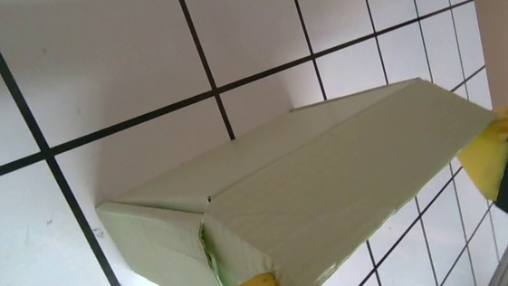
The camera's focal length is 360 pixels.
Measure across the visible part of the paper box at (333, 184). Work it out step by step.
Real size ≈ 18.1 cm
Edges: (144, 276), (487, 111)
Size in the image = √((487 − 144)² + (276 − 111)²) = 381 px
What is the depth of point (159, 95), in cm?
20.0
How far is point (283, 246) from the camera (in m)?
0.094
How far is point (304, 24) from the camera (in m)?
0.280
